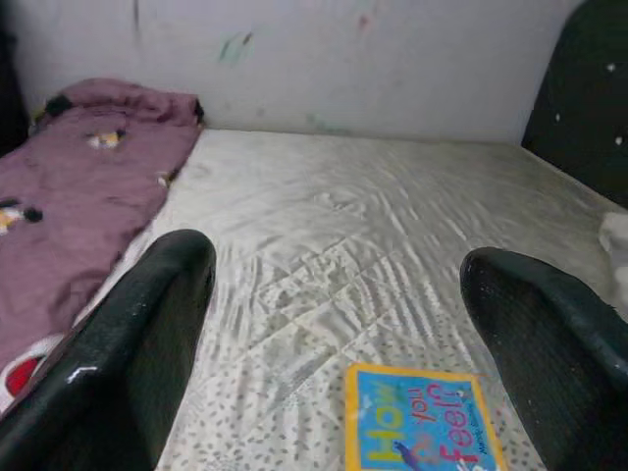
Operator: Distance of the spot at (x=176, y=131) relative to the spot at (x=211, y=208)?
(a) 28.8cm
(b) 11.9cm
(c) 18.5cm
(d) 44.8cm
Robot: (d) 44.8cm
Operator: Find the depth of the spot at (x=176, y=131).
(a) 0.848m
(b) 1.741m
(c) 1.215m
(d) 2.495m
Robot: (c) 1.215m
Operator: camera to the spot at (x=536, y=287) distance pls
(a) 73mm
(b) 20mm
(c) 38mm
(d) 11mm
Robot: (a) 73mm
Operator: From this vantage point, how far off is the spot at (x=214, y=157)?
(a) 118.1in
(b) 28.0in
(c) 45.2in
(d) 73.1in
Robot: (c) 45.2in
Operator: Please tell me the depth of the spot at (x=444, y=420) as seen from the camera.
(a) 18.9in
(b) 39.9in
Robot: (a) 18.9in
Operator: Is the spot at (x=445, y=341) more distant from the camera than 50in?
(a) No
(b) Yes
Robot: (a) No
